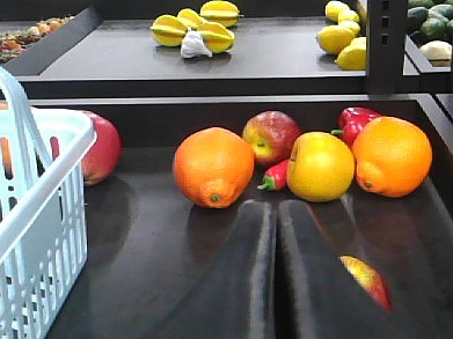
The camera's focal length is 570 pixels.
Tell me the coordinates of the red pepper in the camera's frame of reference, where the axes are x right, y down, z forward, in millimetres.
Answer: (1, 92, 708)
What translation vector, in millimetres, points from the camera to the red apple? Axes: x right, y down, z forward.
Answer: (-2, 36, 739)
